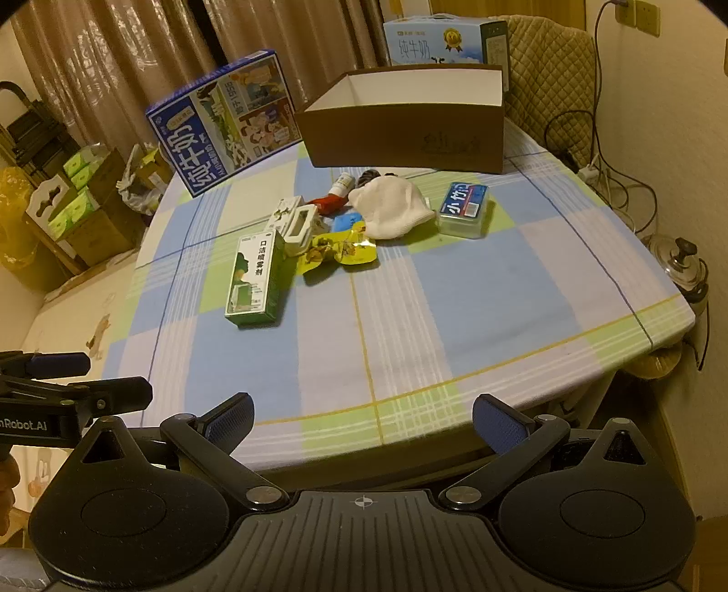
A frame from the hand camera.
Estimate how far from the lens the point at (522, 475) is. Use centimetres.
6.2 cm.

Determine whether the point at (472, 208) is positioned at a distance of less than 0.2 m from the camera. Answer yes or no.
No.

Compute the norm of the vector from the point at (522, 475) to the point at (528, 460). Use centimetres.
0.6 cm.

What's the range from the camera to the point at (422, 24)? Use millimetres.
534 mm.

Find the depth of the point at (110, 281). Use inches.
39.8 in.

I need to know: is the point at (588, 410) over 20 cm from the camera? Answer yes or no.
Yes.

